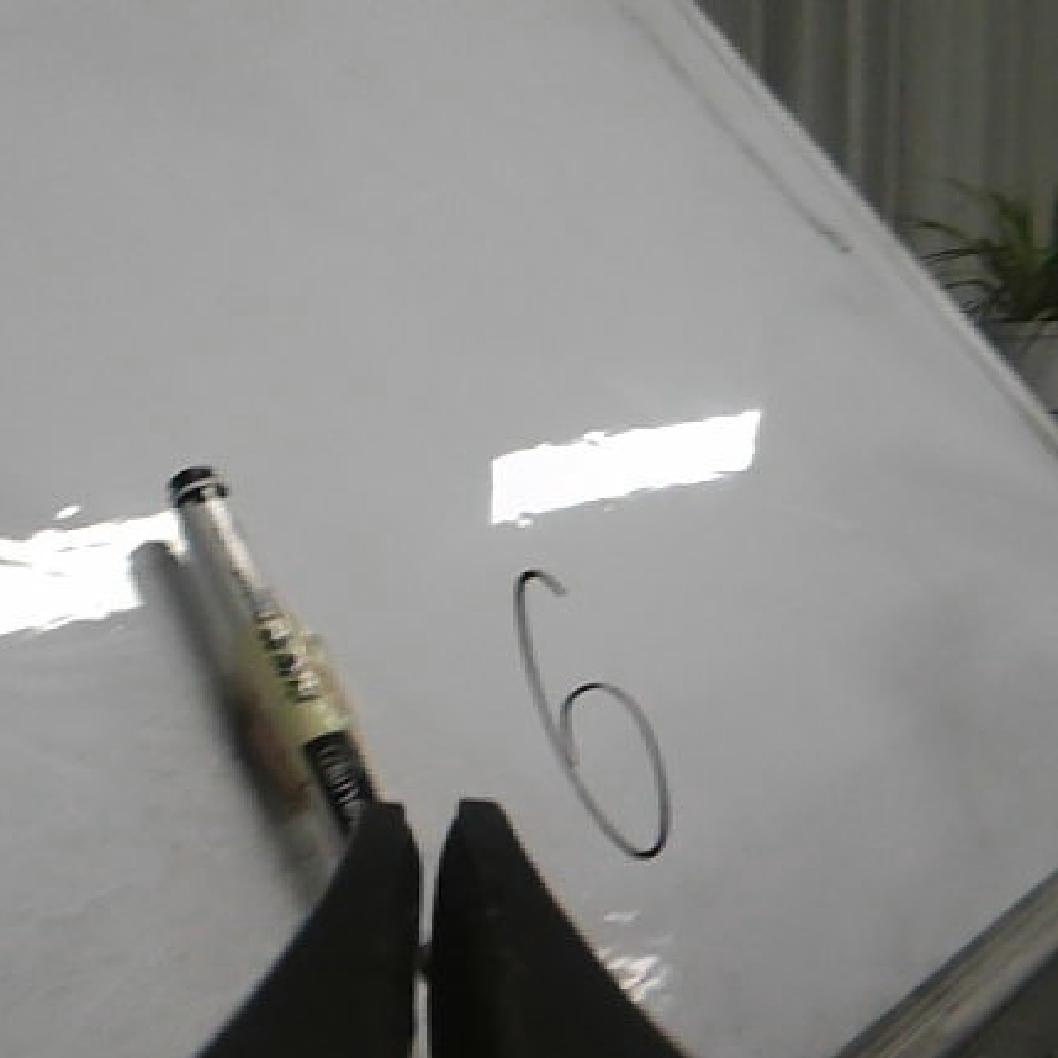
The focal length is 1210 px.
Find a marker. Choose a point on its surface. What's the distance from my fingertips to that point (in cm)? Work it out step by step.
Where the fingertips would meet: pixel (424, 888), depth ≈ 11.6 cm
Marker: pixel (292, 696), depth ≈ 28.6 cm
Ahead = object depth − fingertip depth = 28.6 − 11.6 = 17.0 cm
Right of the fingertips ≈ -3.2 cm
Down from the fingertips ≈ 0.3 cm
Total distance = √(ahead² + right² + down²) = √(17.0² + (-3.2)² + 0.3²) = 17.3 cm
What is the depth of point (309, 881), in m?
0.288
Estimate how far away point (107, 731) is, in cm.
28.5
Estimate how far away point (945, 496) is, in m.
0.540
